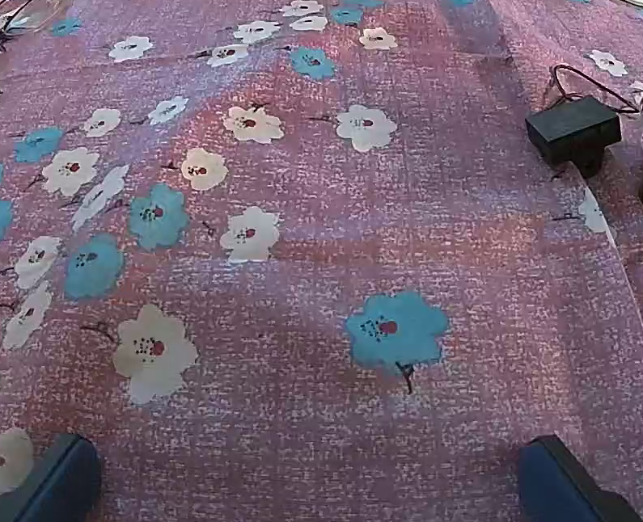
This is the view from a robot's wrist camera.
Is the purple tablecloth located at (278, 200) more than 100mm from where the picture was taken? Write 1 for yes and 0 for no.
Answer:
1
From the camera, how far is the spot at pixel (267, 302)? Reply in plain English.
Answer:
Seen from the camera, the spot at pixel (267, 302) lies at a depth of 133mm.
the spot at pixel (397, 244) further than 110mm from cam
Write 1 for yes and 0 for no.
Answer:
1
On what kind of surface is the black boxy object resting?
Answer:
A pinkish-purple fabric with a floral pattern.
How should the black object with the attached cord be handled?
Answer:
Grip its body gently and avoid pulling the cord.
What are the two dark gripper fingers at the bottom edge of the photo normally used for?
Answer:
Grasping and holding objects.
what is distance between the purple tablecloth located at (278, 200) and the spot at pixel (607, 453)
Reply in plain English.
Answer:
distance from the purple tablecloth located at (278, 200) to the spot at pixel (607, 453) is roughly 122mm
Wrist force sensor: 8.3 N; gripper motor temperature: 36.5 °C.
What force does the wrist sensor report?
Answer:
8.3 N.
